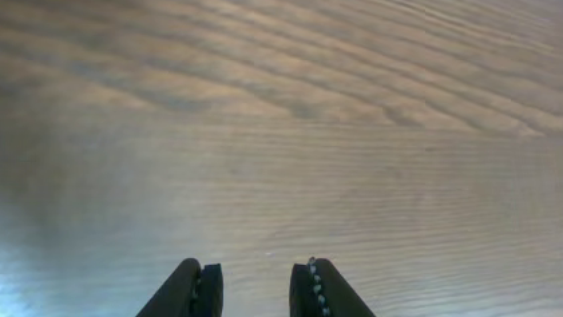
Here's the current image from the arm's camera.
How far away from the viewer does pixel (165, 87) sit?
22.6 cm
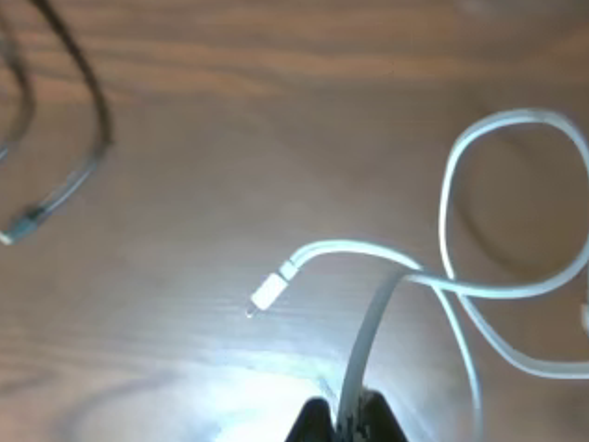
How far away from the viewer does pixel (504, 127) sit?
34.5 cm
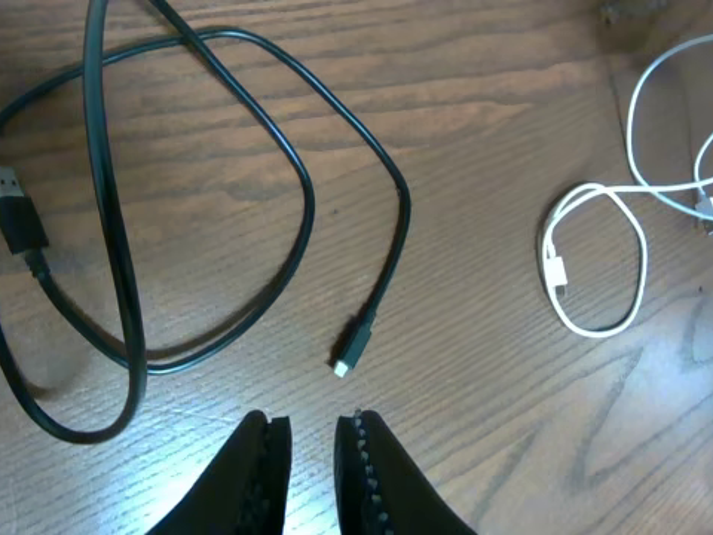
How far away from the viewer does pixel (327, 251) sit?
23.7 cm
